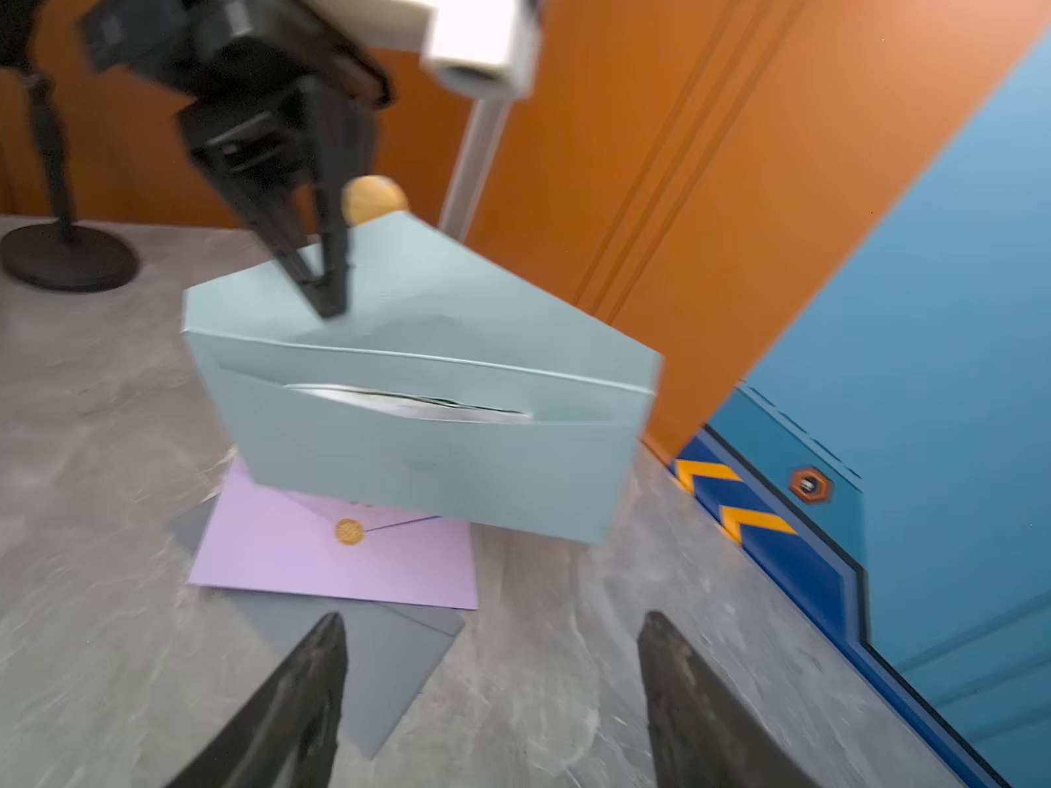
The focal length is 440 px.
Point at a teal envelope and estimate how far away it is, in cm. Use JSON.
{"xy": [447, 332], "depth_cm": 19.8}
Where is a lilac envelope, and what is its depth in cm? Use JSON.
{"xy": [272, 546], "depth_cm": 34.3}
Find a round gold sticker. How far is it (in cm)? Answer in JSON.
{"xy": [351, 532], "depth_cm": 37.7}
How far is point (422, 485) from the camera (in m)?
0.259
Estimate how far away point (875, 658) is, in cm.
52.0
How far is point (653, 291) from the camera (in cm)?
66.7
